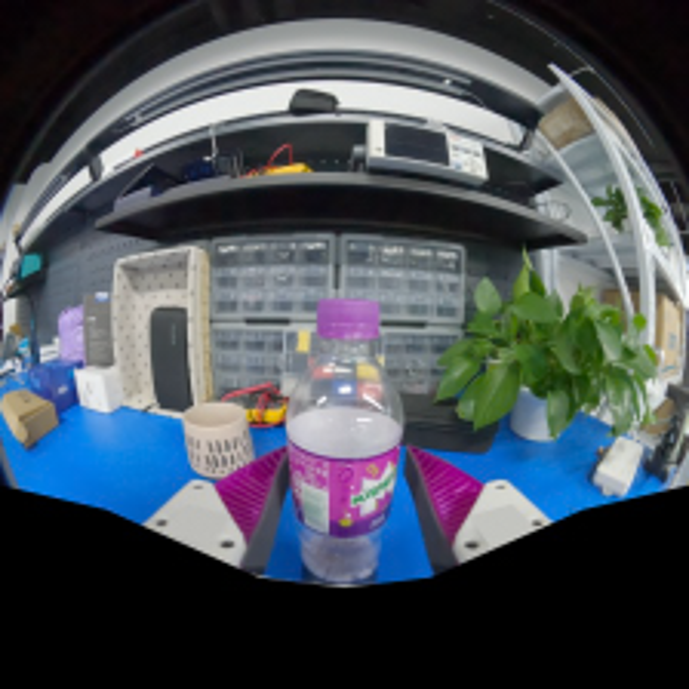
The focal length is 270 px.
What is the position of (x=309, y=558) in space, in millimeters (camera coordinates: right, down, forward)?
(-24, 142, 133)

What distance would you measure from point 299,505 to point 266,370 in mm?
465

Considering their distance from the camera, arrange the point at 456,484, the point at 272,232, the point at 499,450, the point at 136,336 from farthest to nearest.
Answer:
the point at 272,232 > the point at 136,336 > the point at 499,450 > the point at 456,484

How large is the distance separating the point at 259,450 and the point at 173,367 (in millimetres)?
249

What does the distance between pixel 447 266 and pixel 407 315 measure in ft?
0.467

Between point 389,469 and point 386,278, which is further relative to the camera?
point 386,278

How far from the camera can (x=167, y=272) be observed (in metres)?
0.502

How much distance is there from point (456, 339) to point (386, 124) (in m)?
0.458

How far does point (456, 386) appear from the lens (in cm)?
39.2

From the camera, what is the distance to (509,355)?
1.092 ft

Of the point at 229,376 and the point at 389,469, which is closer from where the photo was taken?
the point at 389,469

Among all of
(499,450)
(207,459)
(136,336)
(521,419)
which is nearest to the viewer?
(207,459)

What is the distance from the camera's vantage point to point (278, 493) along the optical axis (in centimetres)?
11.7

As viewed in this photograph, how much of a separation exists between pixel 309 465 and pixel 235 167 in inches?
26.78

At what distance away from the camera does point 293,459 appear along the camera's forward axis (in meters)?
0.118

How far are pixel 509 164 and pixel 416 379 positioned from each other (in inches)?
25.07

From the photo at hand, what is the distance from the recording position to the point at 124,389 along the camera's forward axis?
1.540 feet

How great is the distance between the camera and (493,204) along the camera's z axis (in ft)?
1.259

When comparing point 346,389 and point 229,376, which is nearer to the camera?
point 346,389

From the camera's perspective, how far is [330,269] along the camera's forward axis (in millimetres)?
531

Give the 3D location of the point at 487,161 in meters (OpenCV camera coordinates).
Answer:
(0.381, -0.488, 0.515)

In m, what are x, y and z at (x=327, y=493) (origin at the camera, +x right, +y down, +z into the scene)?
(-0.008, 0.069, 0.110)

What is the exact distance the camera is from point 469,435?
0.389 metres
